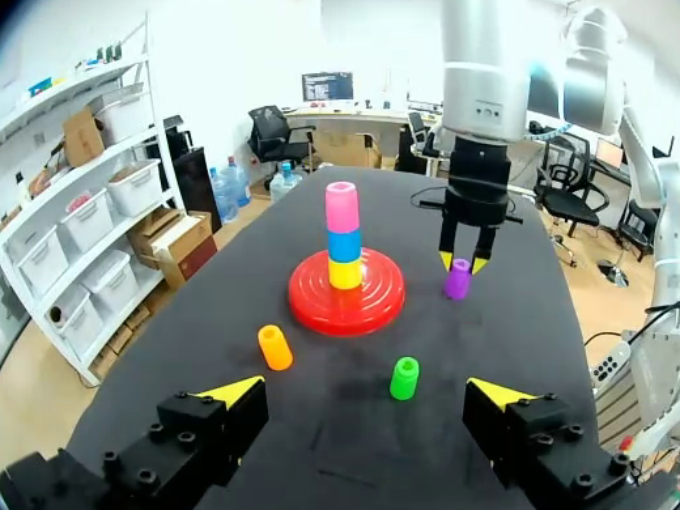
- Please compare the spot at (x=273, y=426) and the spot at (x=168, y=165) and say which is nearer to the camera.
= spot at (x=273, y=426)
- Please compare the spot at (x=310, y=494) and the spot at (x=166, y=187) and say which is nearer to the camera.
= spot at (x=310, y=494)
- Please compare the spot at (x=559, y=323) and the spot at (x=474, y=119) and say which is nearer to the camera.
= spot at (x=474, y=119)
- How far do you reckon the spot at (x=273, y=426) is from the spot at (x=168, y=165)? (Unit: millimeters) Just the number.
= 1795
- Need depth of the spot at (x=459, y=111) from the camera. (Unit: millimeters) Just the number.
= 229
